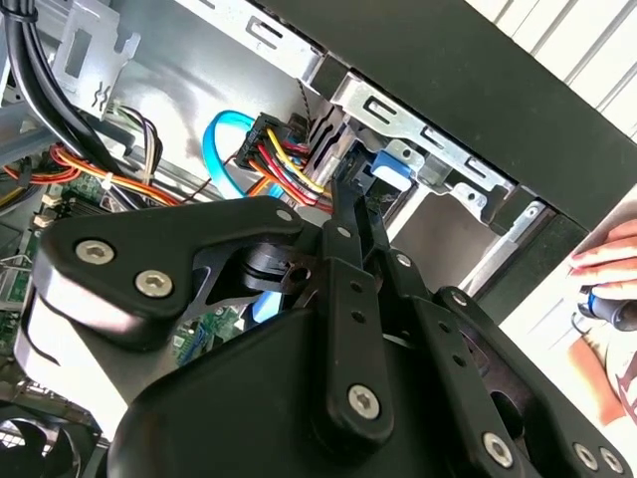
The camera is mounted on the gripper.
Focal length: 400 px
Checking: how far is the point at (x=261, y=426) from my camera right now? 2.4 inches
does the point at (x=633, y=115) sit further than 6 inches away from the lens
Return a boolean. true
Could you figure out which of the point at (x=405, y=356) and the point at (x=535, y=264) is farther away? the point at (x=535, y=264)
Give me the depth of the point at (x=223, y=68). 11.2 inches
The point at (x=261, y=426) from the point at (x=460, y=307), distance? 2.9 inches
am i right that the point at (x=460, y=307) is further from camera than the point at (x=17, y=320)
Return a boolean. false
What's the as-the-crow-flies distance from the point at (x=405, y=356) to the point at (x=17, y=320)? 15.3 inches
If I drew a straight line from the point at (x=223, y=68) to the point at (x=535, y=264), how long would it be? 9.5 inches
